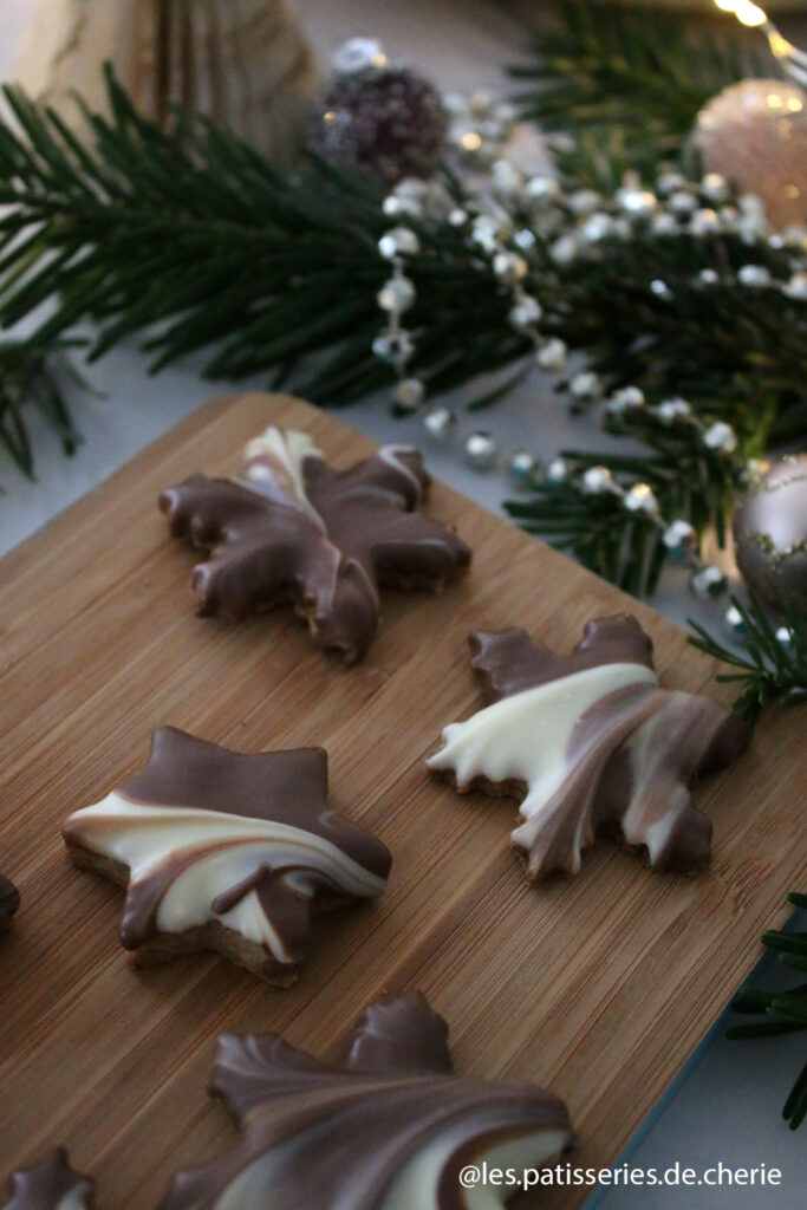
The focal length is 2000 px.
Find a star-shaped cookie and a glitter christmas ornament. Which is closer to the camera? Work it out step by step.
Star-shaped cookie: pixel (225, 853), depth: about 35.0 cm
Glitter christmas ornament: pixel (381, 121), depth: about 46.8 cm
Depths: 35.0 < 46.8
Closer: star-shaped cookie
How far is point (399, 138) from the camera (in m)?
0.472
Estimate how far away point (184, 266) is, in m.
0.443
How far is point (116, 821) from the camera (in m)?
0.353
